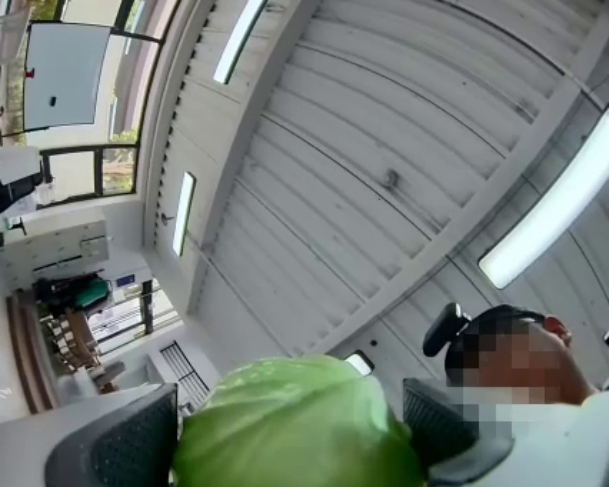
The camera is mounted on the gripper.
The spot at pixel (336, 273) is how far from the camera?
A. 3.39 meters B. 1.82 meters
B
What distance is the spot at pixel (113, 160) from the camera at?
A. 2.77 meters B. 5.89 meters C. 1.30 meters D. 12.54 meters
A
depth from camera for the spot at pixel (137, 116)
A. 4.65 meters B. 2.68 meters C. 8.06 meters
B
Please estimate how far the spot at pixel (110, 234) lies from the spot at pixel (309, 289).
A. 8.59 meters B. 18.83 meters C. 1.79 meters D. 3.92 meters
D
